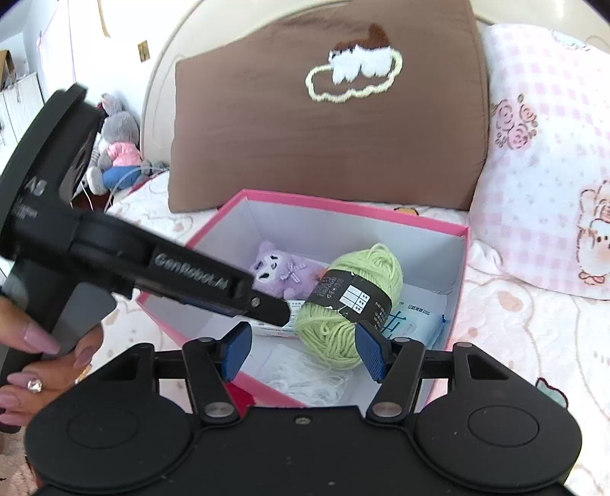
More than 10 in between the camera and the surface at column 268, row 34? Write 1 for yes and 0 for no.
1
Find the distance between the surface at column 411, row 359 and the camera. [inches] Roughly is fine. Answer in a sentence.
The camera is separated from the surface at column 411, row 359 by 3 in.
quick check: the surface at column 215, row 180 or the surface at column 365, row 30 closer to cam? Answer in a sentence.
The surface at column 215, row 180 and the surface at column 365, row 30 differ in depth, and the closer of them is the surface at column 365, row 30.
Is the gap between the camera and the surface at column 339, row 325 smaller than 4 in? Write 1 for yes and 0 for no.
0
What depth would a depth sensor at the camera report for the surface at column 419, row 359 in inches? Roughly is fine. Answer in a sentence.
The distance between the lens and the surface at column 419, row 359 is 3 in.
